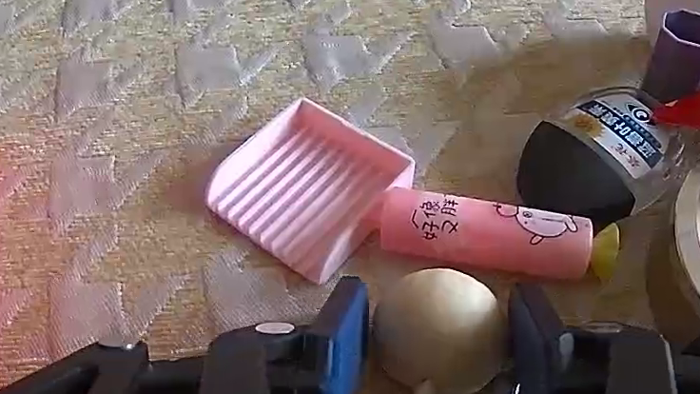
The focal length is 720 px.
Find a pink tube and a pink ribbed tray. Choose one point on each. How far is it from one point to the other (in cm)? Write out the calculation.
Pink tube: at (483, 233), depth ≈ 17.3 cm
Pink ribbed tray: at (308, 189), depth ≈ 19.3 cm
Difference across the image ≈ 4.7 cm
Depth difference = 19.3 − 17.3 = 2.0 cm
Total distance = √(difference across the image² + depth difference²) = √(4.7² + 2.0²) = 5.1 cm
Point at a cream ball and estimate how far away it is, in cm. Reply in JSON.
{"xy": [439, 328], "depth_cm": 13.4}
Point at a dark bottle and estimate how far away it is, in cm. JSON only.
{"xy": [592, 156], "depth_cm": 19.1}
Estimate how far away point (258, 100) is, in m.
0.220
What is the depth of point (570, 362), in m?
0.098
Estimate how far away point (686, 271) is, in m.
0.158
